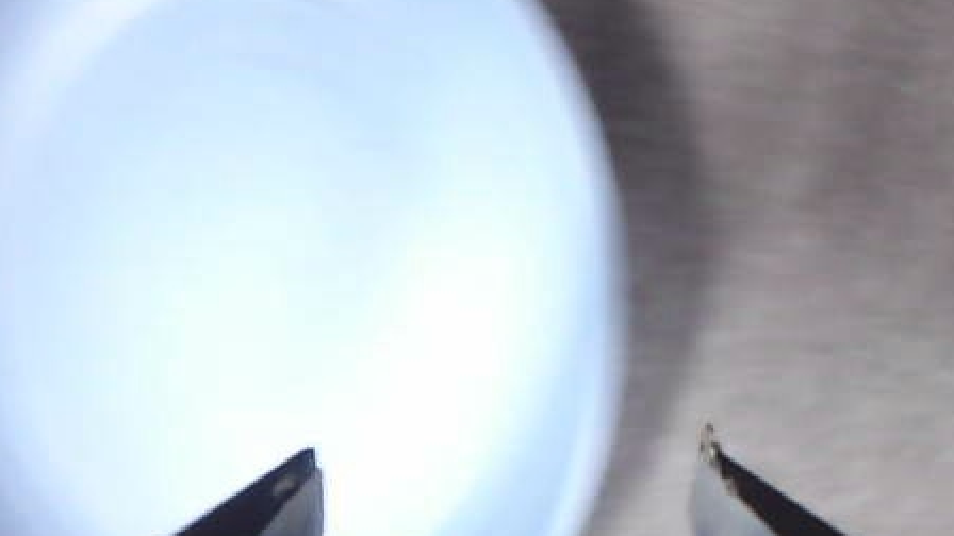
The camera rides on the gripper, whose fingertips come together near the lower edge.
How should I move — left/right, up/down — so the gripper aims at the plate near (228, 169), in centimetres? left: 6.7 centimeters / up: 1.6 centimeters
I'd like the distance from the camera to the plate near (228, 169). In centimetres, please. 22.7 centimeters
